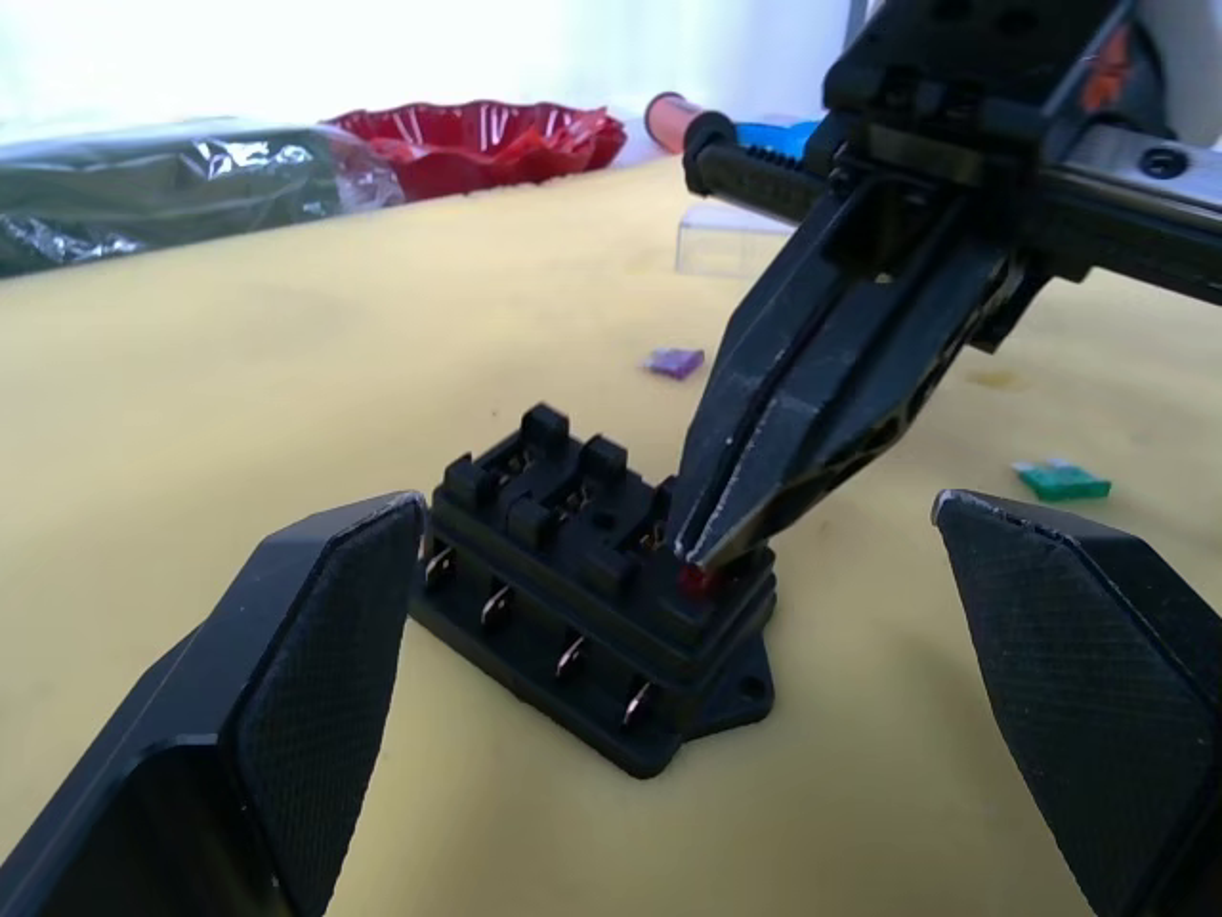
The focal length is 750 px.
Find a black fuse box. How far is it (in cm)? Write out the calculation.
Pixel: (554, 581)
Edge pixels: (442, 483), (768, 710)
Size in the image = √((768 − 442)² + (710 − 483)²) = 397 px
True size ≈ 8.0 cm
Depth = focal length × true size / size in the image = 750 × 8.0 / 397 = 15.1 cm
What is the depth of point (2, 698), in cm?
14.5
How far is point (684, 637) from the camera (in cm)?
13.1
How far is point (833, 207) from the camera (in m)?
0.131
